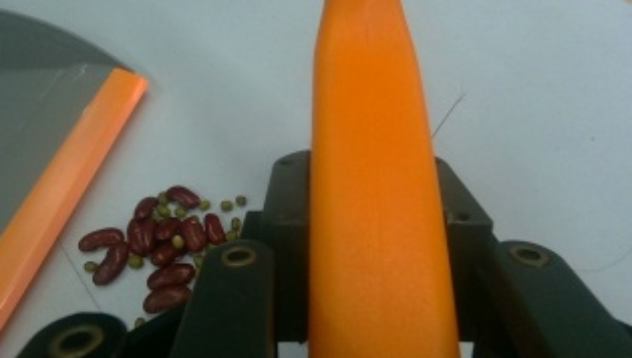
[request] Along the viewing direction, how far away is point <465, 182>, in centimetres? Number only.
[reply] 18.5
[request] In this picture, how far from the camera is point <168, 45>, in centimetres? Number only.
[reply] 23.1
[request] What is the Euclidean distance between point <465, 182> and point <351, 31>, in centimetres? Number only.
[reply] 10.9
